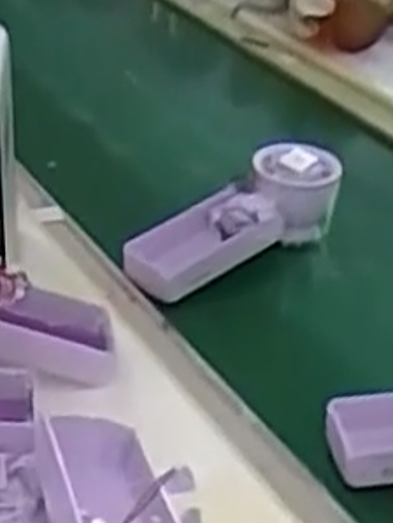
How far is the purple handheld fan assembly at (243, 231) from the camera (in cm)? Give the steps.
Opposite edges: (122, 266), (343, 172)
Real size ≈ 16.1 cm
Size in pixels = √((343 − 122)² + (266 − 172)²) = 240 px
Focal length ≈ 1140 px
Depth = focal length × real size / size in pixels = 1140 × 16.1 / 240 = 76.5 cm
